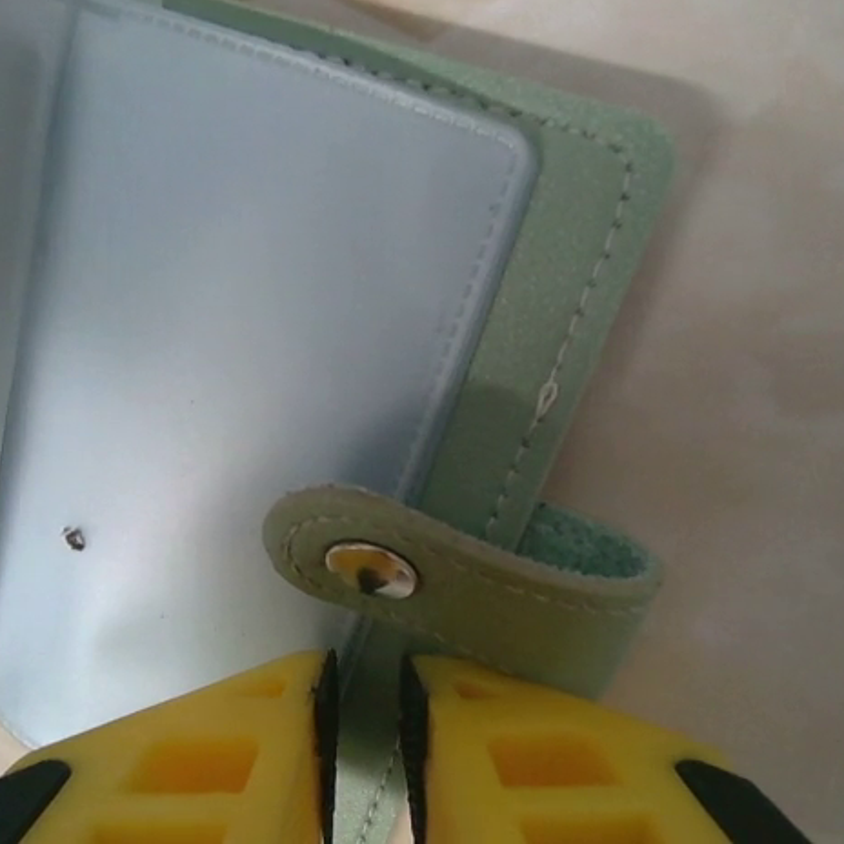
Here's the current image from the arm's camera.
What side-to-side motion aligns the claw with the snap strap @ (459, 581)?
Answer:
Roughly 0.009 metres to the right for the snap strap @ (459, 581).
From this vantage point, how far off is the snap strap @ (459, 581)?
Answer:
The depth is 0.077 metres.
